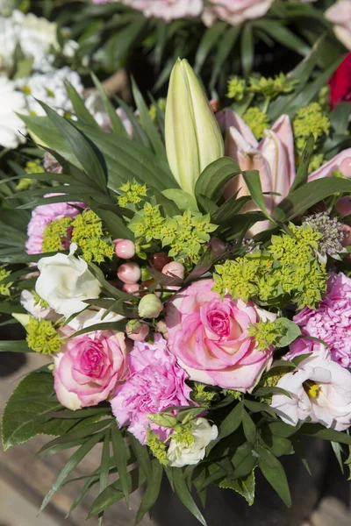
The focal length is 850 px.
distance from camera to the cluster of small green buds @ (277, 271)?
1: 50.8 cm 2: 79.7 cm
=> 1
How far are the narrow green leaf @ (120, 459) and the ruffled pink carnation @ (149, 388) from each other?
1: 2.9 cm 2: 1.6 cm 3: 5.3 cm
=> 3
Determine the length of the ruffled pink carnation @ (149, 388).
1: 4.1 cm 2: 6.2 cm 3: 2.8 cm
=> 2
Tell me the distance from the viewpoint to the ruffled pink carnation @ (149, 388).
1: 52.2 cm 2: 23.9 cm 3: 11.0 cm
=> 1
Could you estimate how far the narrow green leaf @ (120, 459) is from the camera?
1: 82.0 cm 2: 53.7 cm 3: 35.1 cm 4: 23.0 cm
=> 2
